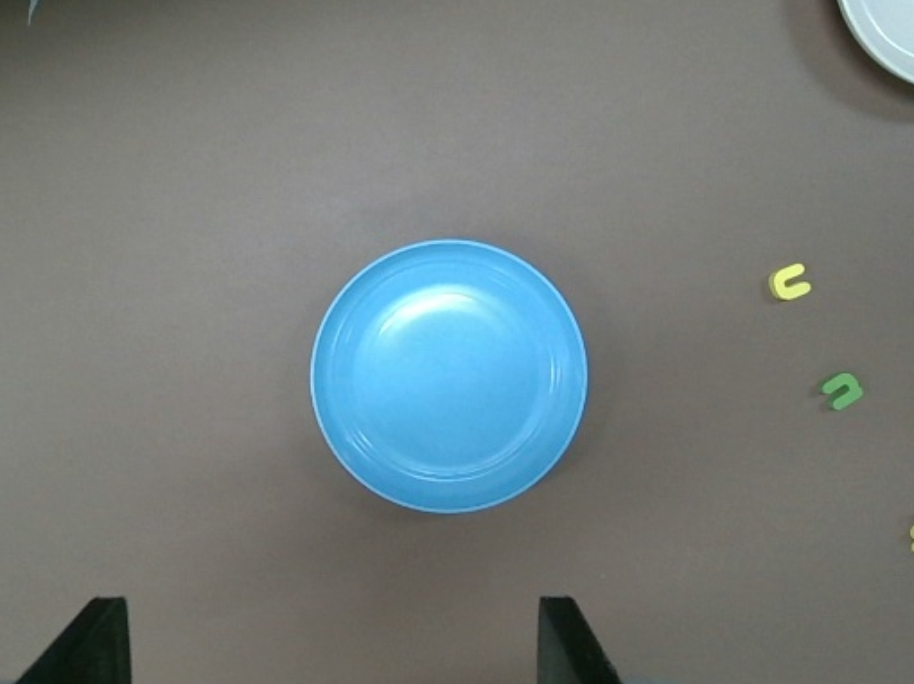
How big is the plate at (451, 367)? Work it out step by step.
Actual size ≈ 19.8 cm
Opposite edges: (311, 377), (586, 377)
Apparent size = 586 - 311 = 275 px
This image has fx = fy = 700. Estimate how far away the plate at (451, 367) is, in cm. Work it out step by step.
Depth = focal length × actual size / apparent size = 700 × 19.8 / 275 = 50.4 cm
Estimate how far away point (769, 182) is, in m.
0.51
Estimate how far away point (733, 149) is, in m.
0.50
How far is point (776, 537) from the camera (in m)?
0.53
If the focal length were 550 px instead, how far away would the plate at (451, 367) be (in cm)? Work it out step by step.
Depth = focal length × actual size / apparent size = 550 × 19.8 / 275 = 39.6 cm
